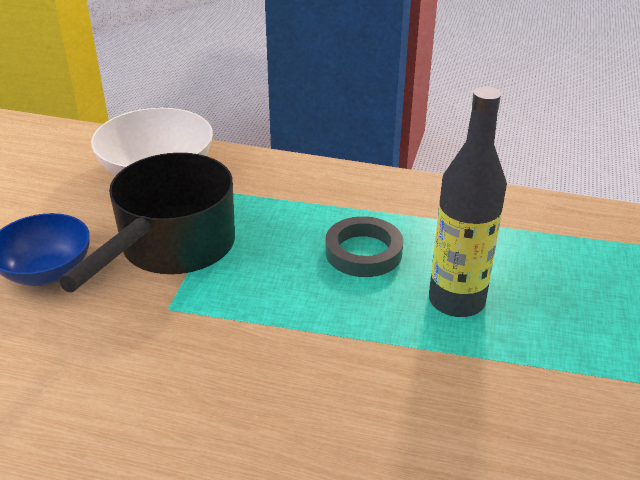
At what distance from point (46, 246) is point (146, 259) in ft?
0.53

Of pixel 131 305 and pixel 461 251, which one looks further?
pixel 131 305

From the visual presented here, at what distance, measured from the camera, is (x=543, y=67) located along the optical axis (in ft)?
12.26

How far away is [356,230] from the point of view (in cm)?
113.8

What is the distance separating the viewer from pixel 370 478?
2.670 feet

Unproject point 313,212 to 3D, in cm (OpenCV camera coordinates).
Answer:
(-1.0, -4.2, 119.4)

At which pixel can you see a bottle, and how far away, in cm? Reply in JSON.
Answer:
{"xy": [469, 215], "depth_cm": 91.2}

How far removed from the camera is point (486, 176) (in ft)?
2.92

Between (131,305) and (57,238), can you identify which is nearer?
(131,305)

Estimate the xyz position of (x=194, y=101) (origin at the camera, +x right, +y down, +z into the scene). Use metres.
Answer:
(-0.556, -0.614, 3.450)

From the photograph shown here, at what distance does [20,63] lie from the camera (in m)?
1.89

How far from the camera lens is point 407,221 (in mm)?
1176

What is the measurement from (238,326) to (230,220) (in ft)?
0.57

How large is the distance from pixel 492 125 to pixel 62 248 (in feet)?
2.05

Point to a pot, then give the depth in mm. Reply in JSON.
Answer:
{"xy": [166, 197], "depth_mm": 1188}

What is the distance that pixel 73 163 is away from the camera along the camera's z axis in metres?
1.31

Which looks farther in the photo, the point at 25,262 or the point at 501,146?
the point at 501,146

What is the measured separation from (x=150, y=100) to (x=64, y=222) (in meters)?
2.45

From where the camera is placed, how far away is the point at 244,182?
1.26 metres
